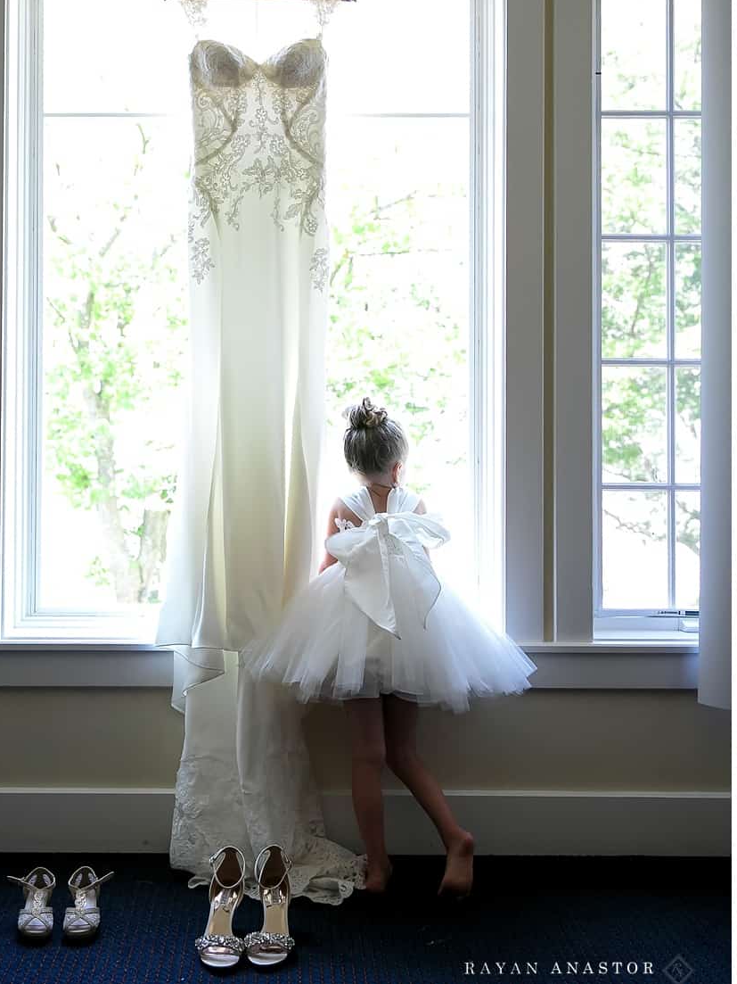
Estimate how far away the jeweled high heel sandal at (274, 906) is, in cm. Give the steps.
Edge pixels: (269, 846), (269, 968)
Actual size across the view ≈ 26.5 cm
Apparent size = 968 - 846 = 122 px
Focal length ≈ 870 px
Distance = focal length * actual size / apparent size = 870 * 26.5 / 122 = 189.0 cm
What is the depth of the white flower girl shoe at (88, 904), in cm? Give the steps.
Edge pixels: (89, 866), (69, 941)
Actual size across the view ≈ 17.7 cm
Apparent size = sqrt((89 - 69)^2 + (941 - 866)^2) = 78 px
Distance = focal length * actual size / apparent size = 870 * 17.7 / 78 = 197.4 cm
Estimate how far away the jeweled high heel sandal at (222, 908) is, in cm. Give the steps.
Edge pixels: (222, 848), (219, 970)
Actual size across the view ≈ 26.7 cm
Apparent size = sqrt((222 - 219)^2 + (970 - 848)^2) = 122 px
Distance = focal length * actual size / apparent size = 870 * 26.7 / 122 = 190.4 cm
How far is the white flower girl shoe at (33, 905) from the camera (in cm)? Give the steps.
Edge pixels: (31, 870), (43, 941)
Actual size across the view ≈ 16.3 cm
Apparent size = sqrt((43 - 31)^2 + (941 - 870)^2) = 72 px
Distance = focal length * actual size / apparent size = 870 * 16.3 / 72 = 197.0 cm
